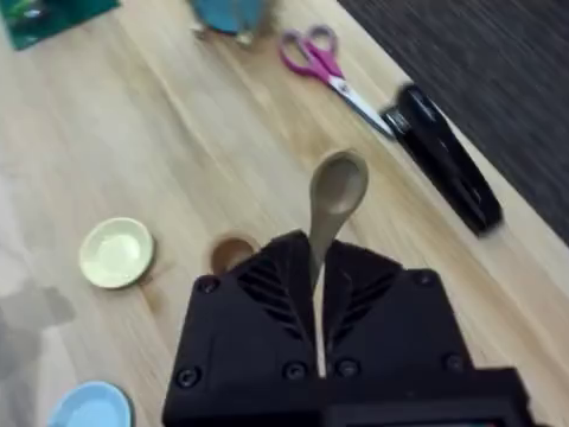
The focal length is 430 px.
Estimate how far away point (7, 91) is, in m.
0.576
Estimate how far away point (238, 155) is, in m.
0.521
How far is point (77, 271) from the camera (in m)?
0.477
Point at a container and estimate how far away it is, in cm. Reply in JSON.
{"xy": [230, 252], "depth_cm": 43.6}
